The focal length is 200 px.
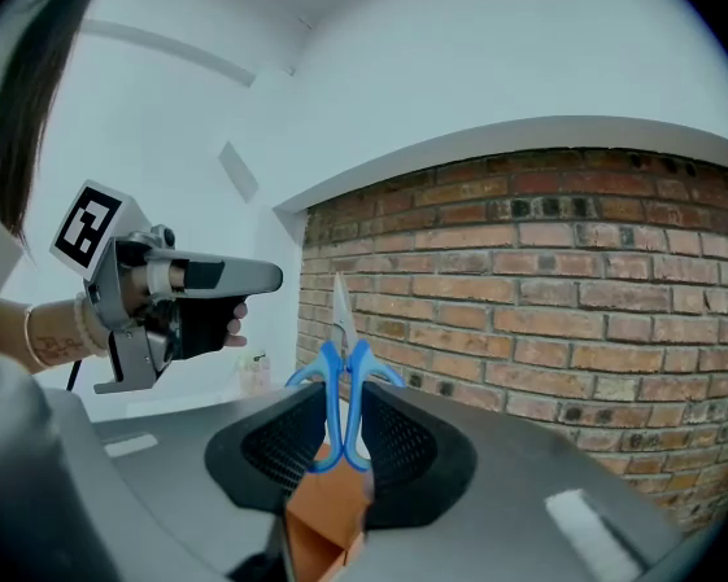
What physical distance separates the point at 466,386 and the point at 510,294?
8.74 inches

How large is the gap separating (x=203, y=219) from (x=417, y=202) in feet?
2.523

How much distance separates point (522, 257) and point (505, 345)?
185mm

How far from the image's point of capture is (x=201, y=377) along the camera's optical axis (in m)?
0.480

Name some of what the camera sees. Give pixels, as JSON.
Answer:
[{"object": "scissors", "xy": [344, 348]}, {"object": "box", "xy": [323, 537]}]

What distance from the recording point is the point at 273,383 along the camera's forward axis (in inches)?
25.71

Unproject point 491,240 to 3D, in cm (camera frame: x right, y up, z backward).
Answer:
(28.1, 10.9, -38.4)

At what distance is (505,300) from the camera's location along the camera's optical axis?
36.4 cm

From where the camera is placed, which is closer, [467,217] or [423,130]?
[423,130]

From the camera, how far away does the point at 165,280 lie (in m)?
0.100

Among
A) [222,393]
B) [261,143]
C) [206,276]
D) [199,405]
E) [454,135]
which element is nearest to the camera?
[206,276]

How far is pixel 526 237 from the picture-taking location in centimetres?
34.0

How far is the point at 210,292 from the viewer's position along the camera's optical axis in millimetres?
119

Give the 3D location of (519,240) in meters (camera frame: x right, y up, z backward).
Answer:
(0.329, 0.104, -0.348)

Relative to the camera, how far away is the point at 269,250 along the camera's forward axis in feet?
2.218

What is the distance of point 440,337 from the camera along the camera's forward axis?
44.1cm

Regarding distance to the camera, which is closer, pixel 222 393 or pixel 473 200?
pixel 473 200

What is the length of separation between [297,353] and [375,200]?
65.4 centimetres
